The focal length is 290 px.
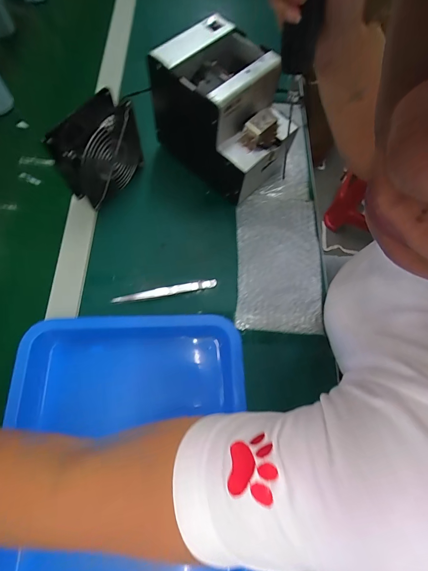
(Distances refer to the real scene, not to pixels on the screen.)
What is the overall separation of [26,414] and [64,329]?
113mm

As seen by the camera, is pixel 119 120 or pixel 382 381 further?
pixel 119 120

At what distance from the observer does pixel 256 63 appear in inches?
14.73

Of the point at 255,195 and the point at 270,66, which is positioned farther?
the point at 255,195

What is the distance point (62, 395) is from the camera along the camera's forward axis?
370 millimetres

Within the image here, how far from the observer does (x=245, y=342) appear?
0.39m

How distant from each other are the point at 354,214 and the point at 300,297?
38.18 inches

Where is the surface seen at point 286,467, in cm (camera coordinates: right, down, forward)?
(3.7, 9.1, 14.7)

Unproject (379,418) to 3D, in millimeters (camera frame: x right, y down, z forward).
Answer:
(77, 62, 137)

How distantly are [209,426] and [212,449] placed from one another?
0.066ft

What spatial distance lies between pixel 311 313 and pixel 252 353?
0.10m

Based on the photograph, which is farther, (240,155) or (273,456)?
(240,155)

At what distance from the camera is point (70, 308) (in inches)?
18.30

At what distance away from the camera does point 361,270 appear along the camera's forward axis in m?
0.41

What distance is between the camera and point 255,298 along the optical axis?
41.3cm

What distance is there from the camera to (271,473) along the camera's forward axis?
0.15m

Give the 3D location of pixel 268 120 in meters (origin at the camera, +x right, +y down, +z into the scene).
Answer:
(0.076, -0.230, 0.408)

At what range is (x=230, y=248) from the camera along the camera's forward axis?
0.44 meters

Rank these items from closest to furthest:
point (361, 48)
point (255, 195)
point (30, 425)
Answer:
1. point (361, 48)
2. point (30, 425)
3. point (255, 195)

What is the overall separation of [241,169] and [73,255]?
281 mm

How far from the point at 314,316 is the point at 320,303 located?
0.072 feet

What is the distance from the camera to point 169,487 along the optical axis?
0.18m

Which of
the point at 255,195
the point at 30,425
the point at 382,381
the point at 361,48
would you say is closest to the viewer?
the point at 382,381
